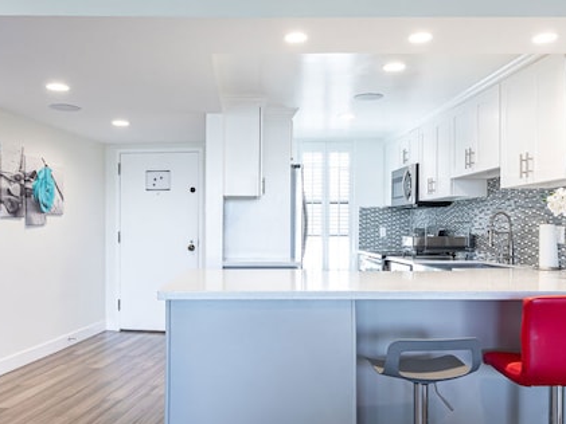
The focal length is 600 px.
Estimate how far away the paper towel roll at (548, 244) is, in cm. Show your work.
Endpoints: (548, 224), (548, 269)
Real span ≈ 29.2 cm
Span in the image = 269 − 224 = 45 px
Depth = focal length × real span / span in the image = 600 × 29.2 / 45 = 389.3 cm
